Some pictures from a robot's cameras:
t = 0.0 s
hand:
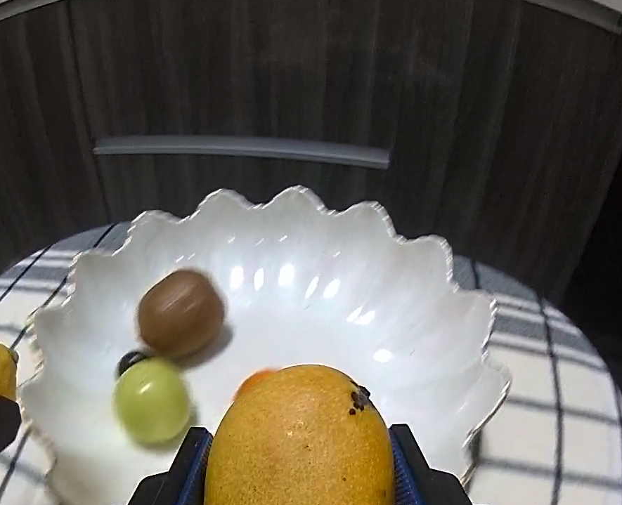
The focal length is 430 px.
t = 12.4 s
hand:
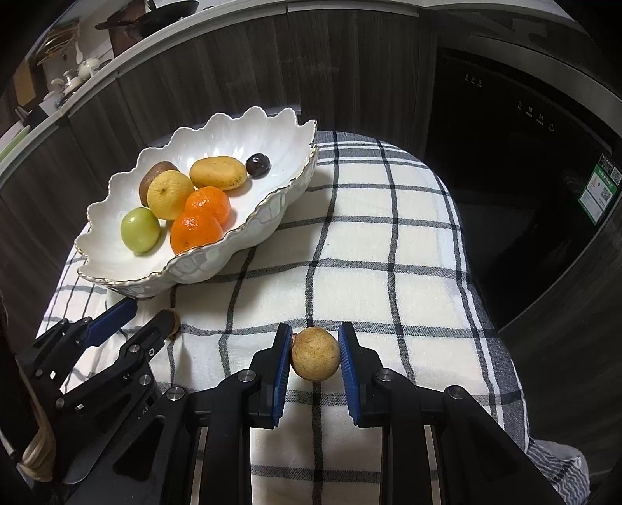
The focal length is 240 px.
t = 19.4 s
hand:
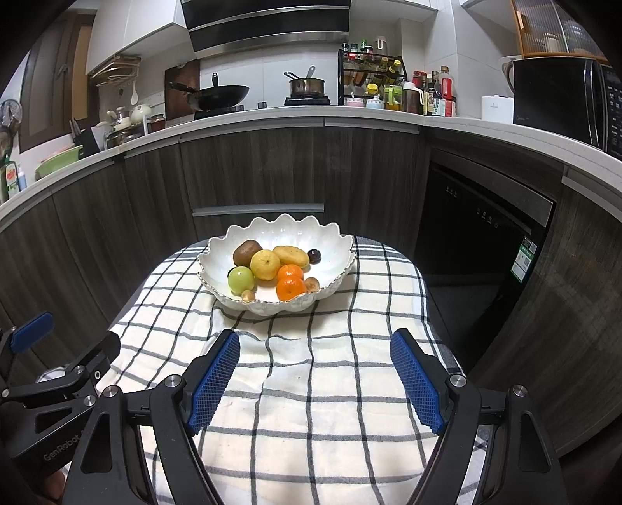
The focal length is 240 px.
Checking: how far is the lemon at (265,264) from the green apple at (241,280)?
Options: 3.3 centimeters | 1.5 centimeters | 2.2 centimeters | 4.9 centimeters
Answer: 4.9 centimeters
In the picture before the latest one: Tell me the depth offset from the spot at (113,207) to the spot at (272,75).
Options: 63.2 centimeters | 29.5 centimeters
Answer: 29.5 centimeters
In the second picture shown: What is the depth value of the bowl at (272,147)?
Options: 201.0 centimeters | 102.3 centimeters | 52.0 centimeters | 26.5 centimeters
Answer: 26.5 centimeters
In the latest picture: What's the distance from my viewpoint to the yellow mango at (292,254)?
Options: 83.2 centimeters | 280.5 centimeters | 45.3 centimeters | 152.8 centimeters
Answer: 45.3 centimeters
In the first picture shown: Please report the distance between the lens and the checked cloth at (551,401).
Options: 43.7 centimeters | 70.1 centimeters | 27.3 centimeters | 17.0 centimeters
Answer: 27.3 centimeters
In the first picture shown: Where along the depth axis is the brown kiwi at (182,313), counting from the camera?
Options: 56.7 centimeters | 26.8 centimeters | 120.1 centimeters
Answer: 26.8 centimeters
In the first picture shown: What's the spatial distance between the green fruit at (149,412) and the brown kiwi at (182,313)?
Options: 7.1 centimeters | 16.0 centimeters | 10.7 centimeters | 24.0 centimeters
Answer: 7.1 centimeters
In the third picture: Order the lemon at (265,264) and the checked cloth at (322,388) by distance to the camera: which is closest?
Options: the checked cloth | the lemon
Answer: the checked cloth
